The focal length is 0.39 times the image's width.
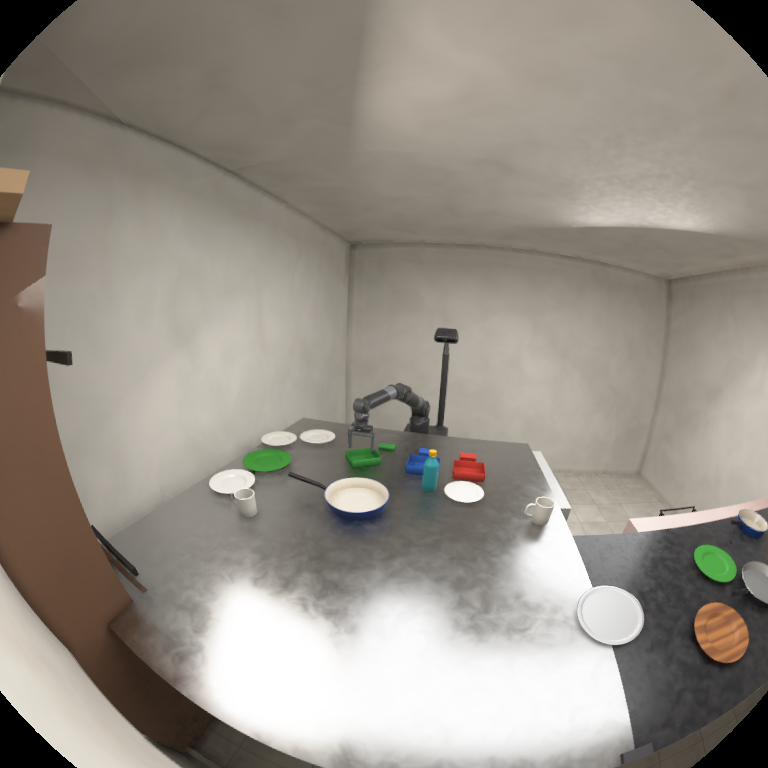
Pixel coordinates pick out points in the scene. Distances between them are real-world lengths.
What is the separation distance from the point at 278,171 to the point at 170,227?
72.0 centimetres

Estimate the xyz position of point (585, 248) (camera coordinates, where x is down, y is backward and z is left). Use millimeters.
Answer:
(-1320, -2211, -1964)

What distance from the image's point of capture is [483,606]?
62.2 centimetres

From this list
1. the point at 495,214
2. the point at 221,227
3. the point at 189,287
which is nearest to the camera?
the point at 189,287

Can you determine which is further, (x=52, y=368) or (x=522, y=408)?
(x=522, y=408)

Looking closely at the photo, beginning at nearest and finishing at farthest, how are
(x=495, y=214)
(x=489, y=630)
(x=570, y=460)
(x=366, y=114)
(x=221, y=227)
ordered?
(x=489, y=630)
(x=366, y=114)
(x=221, y=227)
(x=495, y=214)
(x=570, y=460)

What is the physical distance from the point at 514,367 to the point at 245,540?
2.96 m

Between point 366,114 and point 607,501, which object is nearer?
point 366,114

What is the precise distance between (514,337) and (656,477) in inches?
99.97

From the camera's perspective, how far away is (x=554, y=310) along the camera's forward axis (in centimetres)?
276.9

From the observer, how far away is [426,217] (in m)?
2.17

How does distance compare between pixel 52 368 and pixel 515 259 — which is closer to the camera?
pixel 52 368

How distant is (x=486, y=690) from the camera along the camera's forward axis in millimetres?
365

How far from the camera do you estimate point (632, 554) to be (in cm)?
68.2

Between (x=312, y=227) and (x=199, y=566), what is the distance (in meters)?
2.54

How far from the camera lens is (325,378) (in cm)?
295.9

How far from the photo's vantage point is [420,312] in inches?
123.88

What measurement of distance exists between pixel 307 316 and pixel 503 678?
2.59 m

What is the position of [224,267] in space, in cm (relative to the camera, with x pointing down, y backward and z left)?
(-66.1, -142.6, 90.6)

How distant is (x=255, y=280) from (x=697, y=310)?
4137mm

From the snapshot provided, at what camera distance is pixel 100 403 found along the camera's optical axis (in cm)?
79.3

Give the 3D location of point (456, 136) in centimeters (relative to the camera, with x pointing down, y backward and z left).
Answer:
(-112.3, -98.7, -32.9)

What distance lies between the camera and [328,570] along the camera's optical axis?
2.502 feet
